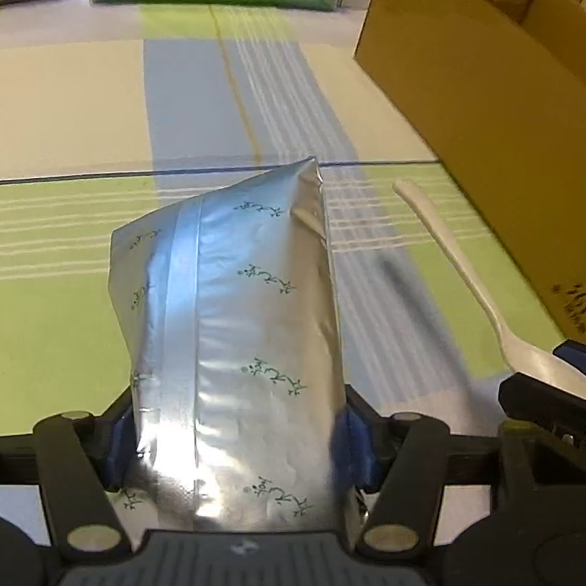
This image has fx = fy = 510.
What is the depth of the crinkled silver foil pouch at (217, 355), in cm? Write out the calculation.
Actual size ≈ 5.6 cm
Endpoints: (130, 365), (340, 342)
Size in pixels = √((340 − 130)² + (365 − 342)²) = 211 px
Distance from the camera = focal length × actual size / size in pixels = 510 × 5.6 / 211 = 13.5 cm
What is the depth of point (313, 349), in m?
0.129
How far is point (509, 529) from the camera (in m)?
0.057
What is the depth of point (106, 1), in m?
0.442
